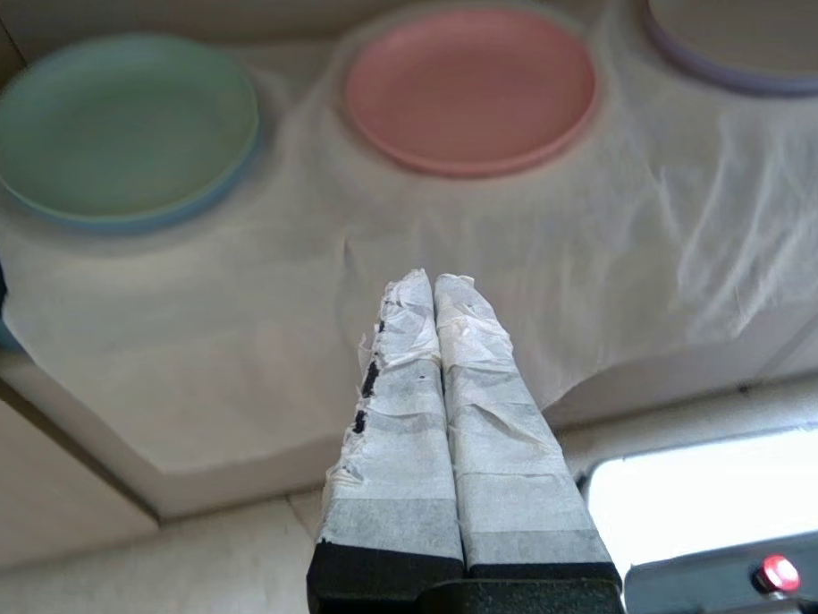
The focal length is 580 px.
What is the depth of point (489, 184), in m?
0.43
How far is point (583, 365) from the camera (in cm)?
54.8
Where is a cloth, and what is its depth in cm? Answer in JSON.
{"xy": [706, 213], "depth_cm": 46.6}
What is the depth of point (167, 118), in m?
0.47
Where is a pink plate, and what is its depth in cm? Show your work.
Position in the image: (472, 86)
Edge pixels: (346, 92), (595, 92)
Apparent span = 595 - 346 = 249 px
Physical span ≈ 20.3 cm
Distance from the camera = focal length · physical span / apparent span = 580 · 20.3 / 249 = 47.3 cm
